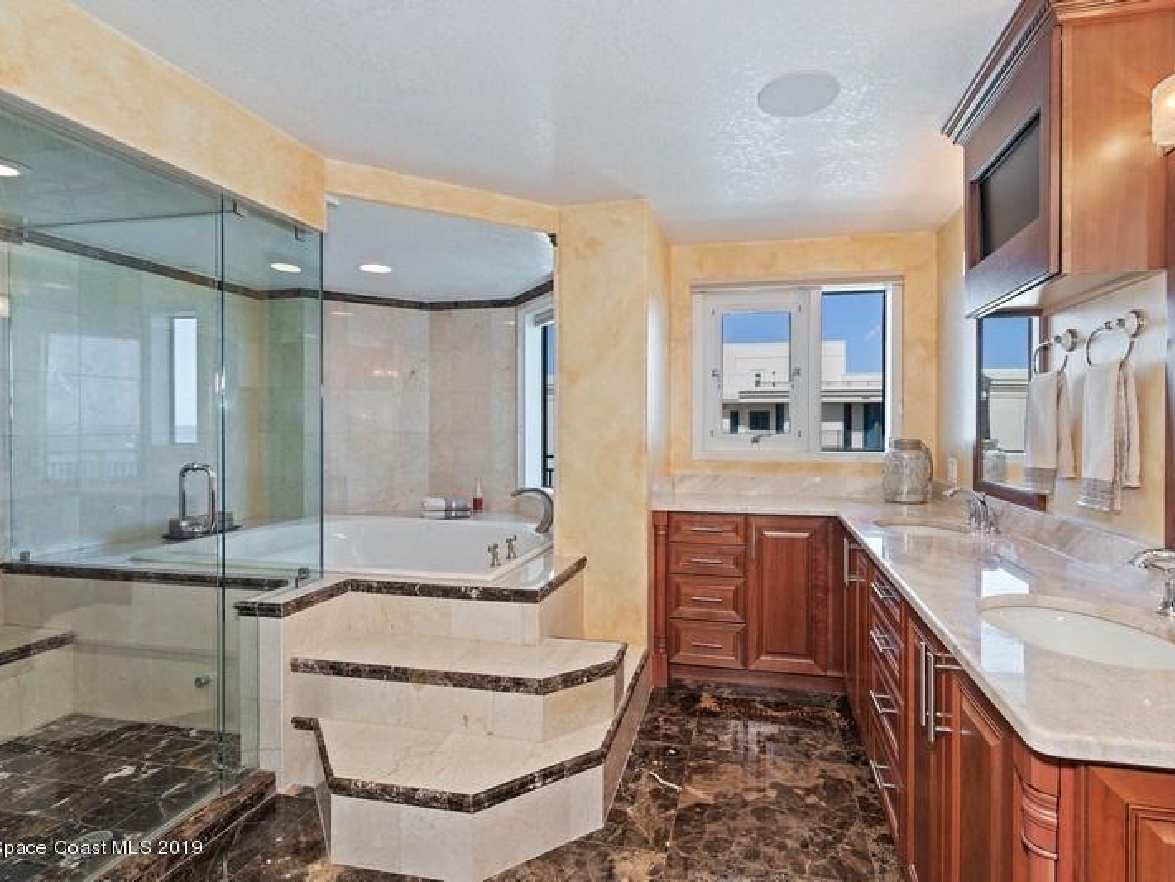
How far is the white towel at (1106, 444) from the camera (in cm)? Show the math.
Edge pixels: (1113, 360), (1109, 511)
Real span ≈ 37.3 cm
Span in the image = √((1113 - 1109)² + (511 - 360)²) = 151 px
Focal length ≈ 550 px
Distance = focal length · real span / span in the image = 550 · 37.3 / 151 = 135.9 cm
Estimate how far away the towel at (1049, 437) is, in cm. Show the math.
Edge pixels: (1050, 371), (1049, 490)
Real span ≈ 35.7 cm
Span in the image = √((1050 - 1049)² + (490 - 371)²) = 119 px
Distance = focal length · real span / span in the image = 550 · 35.7 / 119 = 165.0 cm
